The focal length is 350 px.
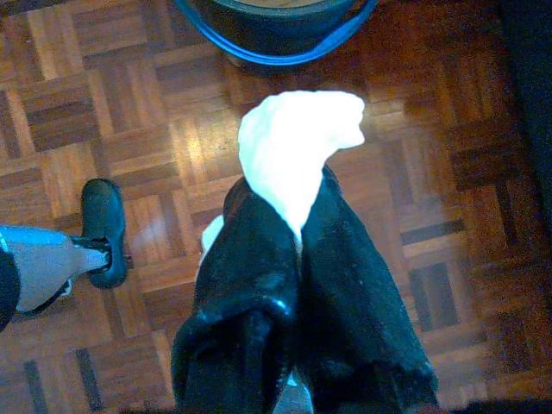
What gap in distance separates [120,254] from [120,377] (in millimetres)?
262

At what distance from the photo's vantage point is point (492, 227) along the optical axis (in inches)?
26.07

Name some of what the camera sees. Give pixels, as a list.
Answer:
- white crumpled tissue (297, 143)

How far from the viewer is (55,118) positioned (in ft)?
2.111

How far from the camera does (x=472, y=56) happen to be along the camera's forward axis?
0.634m

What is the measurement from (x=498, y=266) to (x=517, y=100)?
1.045ft

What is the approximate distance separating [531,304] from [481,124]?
0.370 metres

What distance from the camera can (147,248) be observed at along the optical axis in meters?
0.662

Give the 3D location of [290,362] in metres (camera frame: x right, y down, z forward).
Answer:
(0.003, 0.028, 0.061)

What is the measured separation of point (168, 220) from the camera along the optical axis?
656 millimetres

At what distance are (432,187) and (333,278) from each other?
66.7 cm

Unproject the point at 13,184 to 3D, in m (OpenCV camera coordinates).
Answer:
(-0.493, -0.035, 0.655)

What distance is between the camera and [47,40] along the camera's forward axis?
2.074 feet

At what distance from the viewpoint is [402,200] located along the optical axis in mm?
659

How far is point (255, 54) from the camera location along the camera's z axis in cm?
47.0
